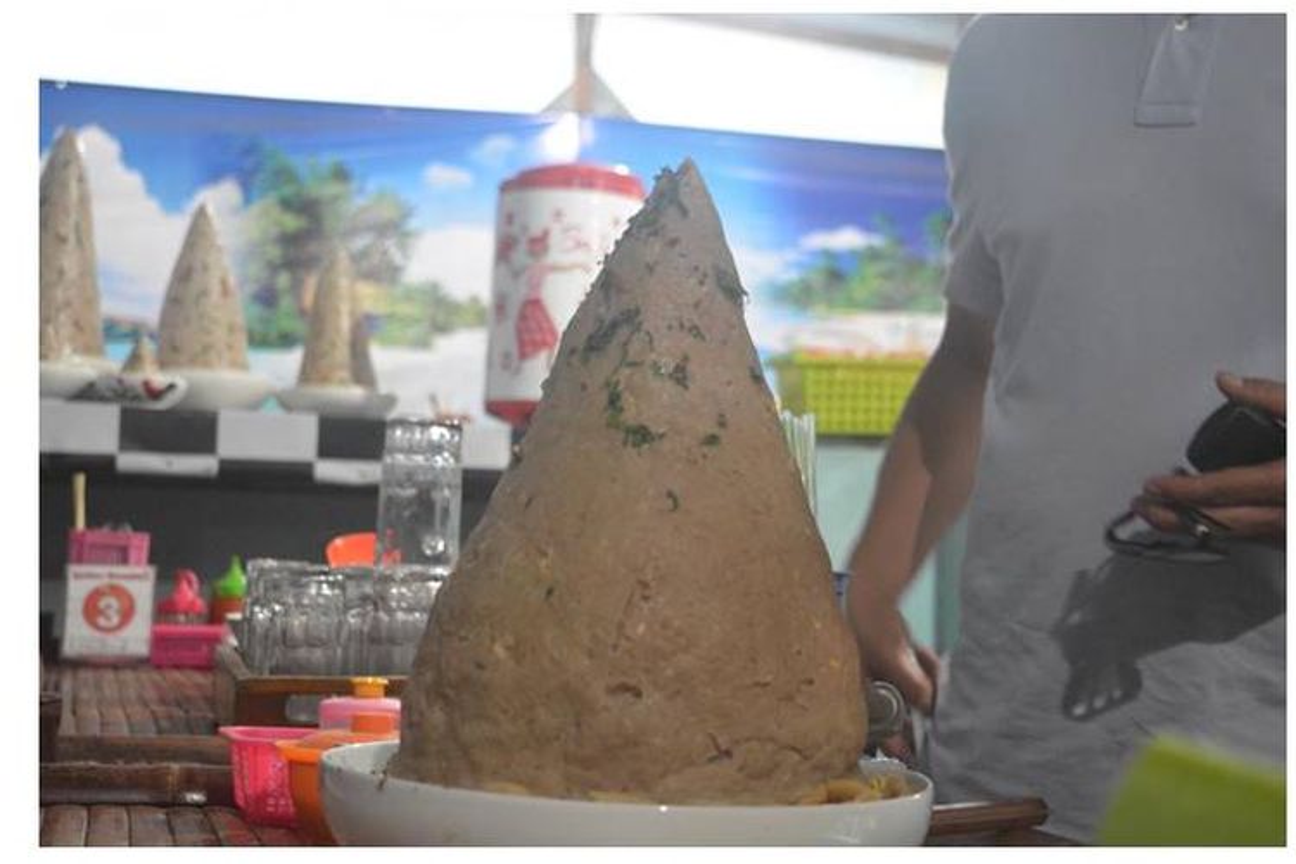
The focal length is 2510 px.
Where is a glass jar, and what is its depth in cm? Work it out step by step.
Pixel: (420, 495)
Edges: (419, 564), (422, 417)
Apparent size = √((422 - 419)² + (564 - 417)²) = 147 px
Physical size ≈ 12.4 cm
Depth = focal length · physical size / apparent size = 2510 · 12.4 / 147 = 211.7 cm
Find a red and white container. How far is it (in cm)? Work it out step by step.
Pixel: (548, 268)
Edges: (493, 413), (586, 165)
Apparent size = √((586 - 493)² + (413 - 165)²) = 265 px
Physical size ≈ 27.0 cm
Depth = focal length · physical size / apparent size = 2510 · 27.0 / 265 = 255.7 cm
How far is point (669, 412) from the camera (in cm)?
123.2
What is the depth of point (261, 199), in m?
2.963
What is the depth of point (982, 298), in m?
1.838
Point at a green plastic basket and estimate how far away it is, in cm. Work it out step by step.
Pixel: (847, 391)
Edges: (778, 386), (909, 393)
Apparent size = √((909 - 778)² + (393 - 386)²) = 131 px
Physical size ≈ 16.4 cm
Depth = focal length · physical size / apparent size = 2510 · 16.4 / 131 = 314.2 cm
